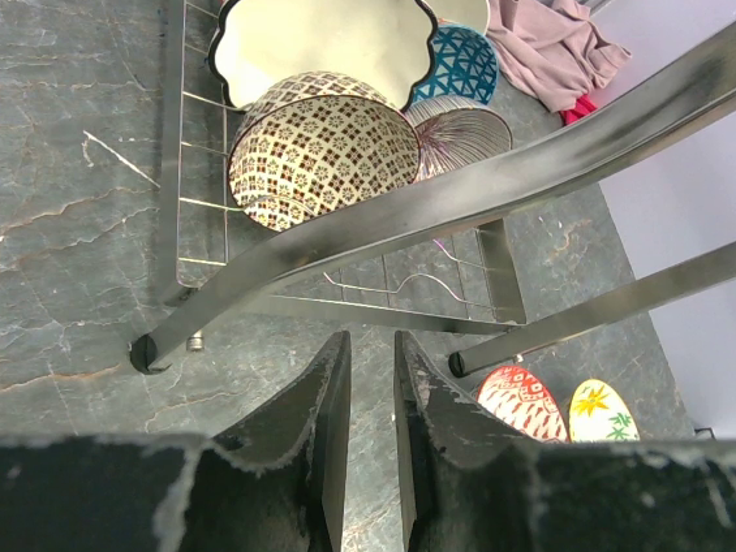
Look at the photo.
**Question:** Tell which is farther away: the spot at column 59, row 195 or the spot at column 235, row 444.
**Answer:** the spot at column 59, row 195

**Question:** How far apart are the spot at column 235, row 444 and the spot at column 538, row 300 in real space, point to point?
**Answer:** 54.9 cm

**Question:** Would you say the spot at column 386, row 367 or the spot at column 467, row 180 is farther from the camera?
**Answer:** the spot at column 386, row 367

**Question:** If you measured straight from the spot at column 59, row 195 to the spot at column 193, row 271 with a ruler, what would you get?
**Answer:** 8.6 cm

**Question:** Depth of the spot at column 55, row 270 from the viewer?
**Answer:** 27.8 cm

**Question:** Tell which is farther away: the spot at column 193, row 271 or the spot at column 538, row 300.
**Answer:** the spot at column 538, row 300

**Question:** How far is the spot at column 467, row 180 located from the spot at column 55, row 270?
**Answer:** 23.3 cm

